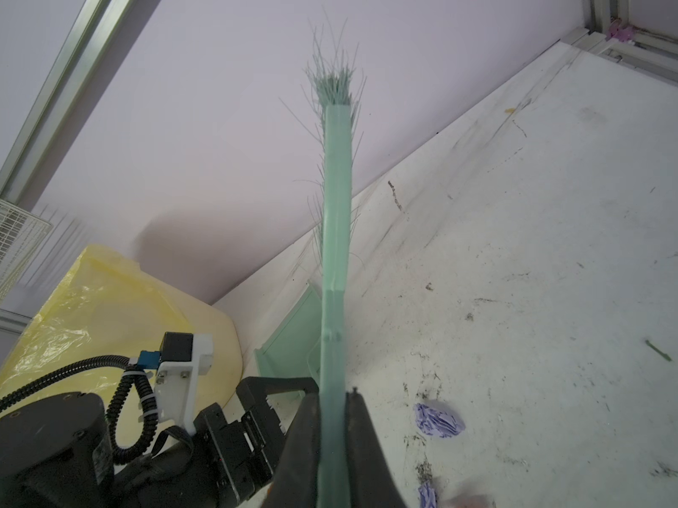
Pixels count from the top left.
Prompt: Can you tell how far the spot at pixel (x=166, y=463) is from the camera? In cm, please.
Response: 20.0

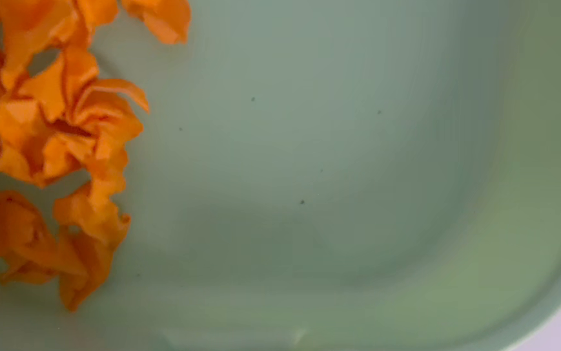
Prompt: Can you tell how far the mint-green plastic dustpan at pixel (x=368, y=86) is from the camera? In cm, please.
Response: 10.5

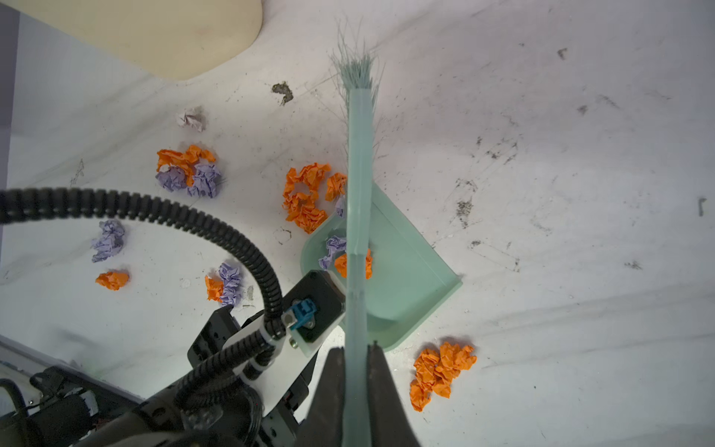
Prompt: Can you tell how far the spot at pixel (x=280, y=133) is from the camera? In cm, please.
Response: 31.8

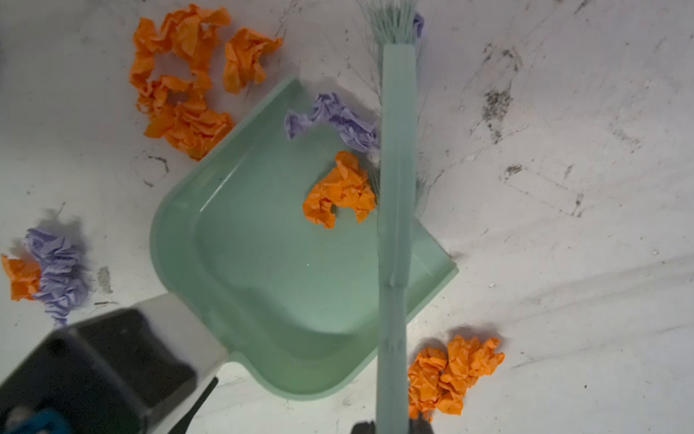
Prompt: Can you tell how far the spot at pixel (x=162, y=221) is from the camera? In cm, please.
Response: 21.6

